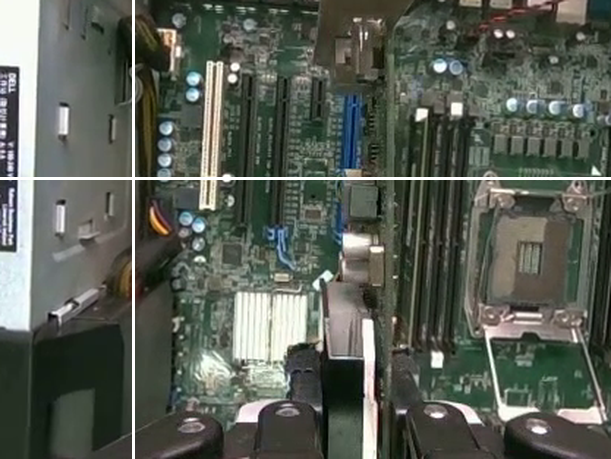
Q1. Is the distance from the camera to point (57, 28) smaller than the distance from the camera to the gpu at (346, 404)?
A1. no

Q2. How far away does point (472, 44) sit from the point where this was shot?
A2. 338 mm

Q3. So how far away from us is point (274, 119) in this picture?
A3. 342 mm

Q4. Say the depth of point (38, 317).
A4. 215 mm

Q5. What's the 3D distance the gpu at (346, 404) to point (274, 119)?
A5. 241 mm

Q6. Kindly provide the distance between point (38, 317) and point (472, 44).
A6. 274 mm

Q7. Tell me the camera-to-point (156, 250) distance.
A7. 290 mm

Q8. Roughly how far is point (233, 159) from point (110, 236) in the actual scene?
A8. 88 mm

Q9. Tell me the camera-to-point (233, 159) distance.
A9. 343 mm

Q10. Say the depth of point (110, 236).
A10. 293 mm

